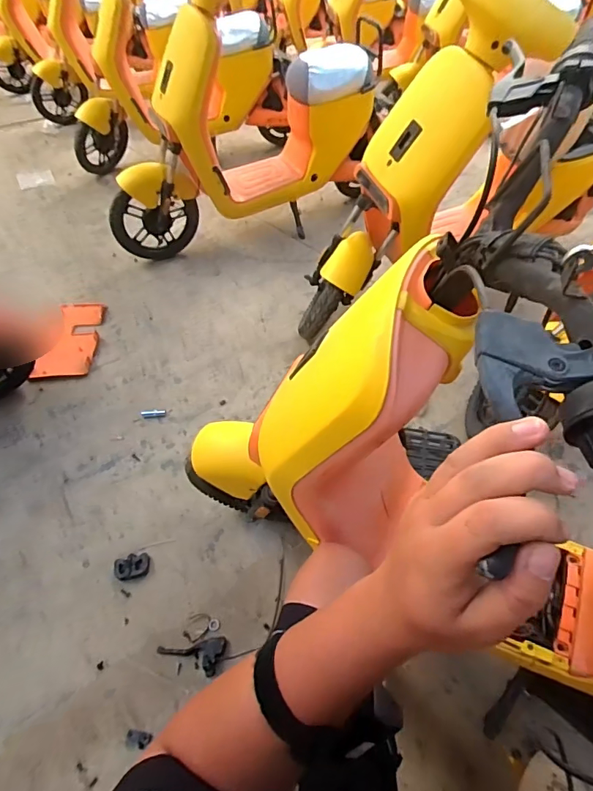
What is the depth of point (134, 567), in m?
1.11
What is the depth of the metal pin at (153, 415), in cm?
144.9
